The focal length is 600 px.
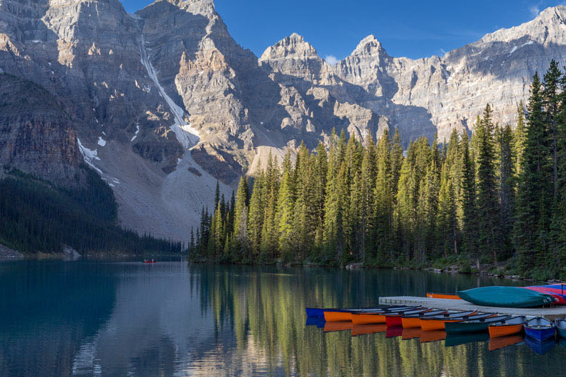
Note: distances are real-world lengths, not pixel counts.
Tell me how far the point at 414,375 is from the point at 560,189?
41.3 metres

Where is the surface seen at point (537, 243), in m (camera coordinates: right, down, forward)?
(25.13, 5.49, 59.03)

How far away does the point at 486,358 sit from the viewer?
21.1m

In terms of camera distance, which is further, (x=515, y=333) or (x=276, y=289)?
(x=276, y=289)

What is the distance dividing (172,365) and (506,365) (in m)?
11.2

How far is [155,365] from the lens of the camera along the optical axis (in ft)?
66.7

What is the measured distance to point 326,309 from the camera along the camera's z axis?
1213 inches

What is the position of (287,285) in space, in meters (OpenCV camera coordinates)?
(0.47, 9.53, 58.67)

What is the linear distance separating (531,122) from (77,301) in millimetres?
47971

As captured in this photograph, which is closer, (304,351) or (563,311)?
(304,351)

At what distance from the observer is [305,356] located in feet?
70.9

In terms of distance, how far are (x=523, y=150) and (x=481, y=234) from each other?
43.7 feet

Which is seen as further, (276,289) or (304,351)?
(276,289)

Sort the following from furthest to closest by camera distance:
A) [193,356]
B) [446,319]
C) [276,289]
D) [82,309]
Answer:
[276,289] > [82,309] > [446,319] > [193,356]

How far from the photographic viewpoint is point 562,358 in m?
20.8

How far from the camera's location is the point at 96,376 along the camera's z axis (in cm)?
1837

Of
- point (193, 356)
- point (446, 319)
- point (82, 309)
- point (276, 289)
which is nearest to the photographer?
point (193, 356)

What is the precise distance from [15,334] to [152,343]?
7.05m

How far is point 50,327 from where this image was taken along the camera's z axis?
29404 mm

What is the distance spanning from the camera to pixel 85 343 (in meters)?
24.7

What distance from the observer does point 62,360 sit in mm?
20953

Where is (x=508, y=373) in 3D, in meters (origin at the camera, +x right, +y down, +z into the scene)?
(7.00, 5.74, 18.49)

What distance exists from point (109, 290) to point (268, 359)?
37.5 m
